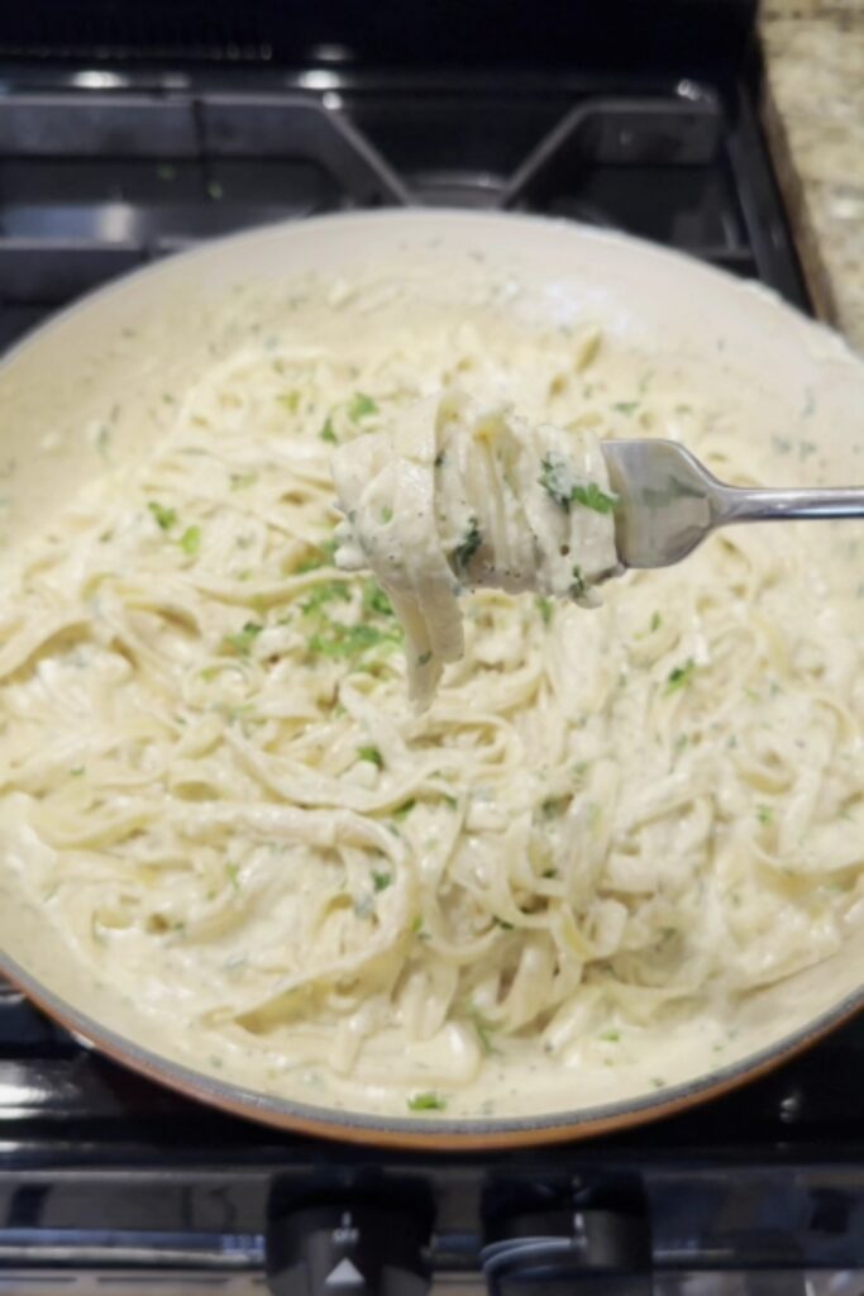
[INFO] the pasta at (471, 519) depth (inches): 15.1
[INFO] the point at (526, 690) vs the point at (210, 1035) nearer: point at (210, 1035)
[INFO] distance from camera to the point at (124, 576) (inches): 19.1
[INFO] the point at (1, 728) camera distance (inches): 18.2
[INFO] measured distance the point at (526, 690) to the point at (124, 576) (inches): 4.4
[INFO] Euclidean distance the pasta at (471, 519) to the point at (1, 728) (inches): 5.9
